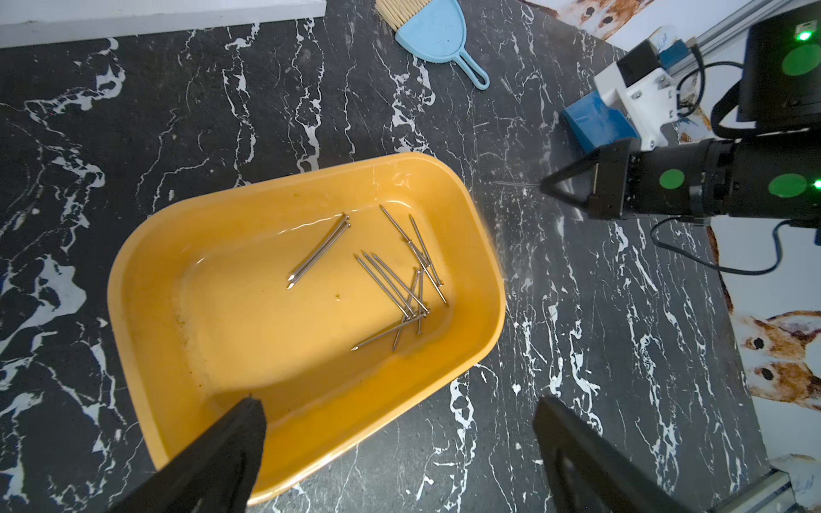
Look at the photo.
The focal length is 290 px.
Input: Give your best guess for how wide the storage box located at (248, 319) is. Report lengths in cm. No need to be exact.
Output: about 16 centimetres
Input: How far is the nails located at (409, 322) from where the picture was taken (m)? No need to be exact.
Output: about 0.26 metres
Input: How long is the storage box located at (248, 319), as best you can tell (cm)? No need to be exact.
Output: about 24 centimetres
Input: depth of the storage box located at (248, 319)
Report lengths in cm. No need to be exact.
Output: about 22 centimetres
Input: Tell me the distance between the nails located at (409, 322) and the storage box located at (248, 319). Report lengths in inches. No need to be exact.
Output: about 5 inches
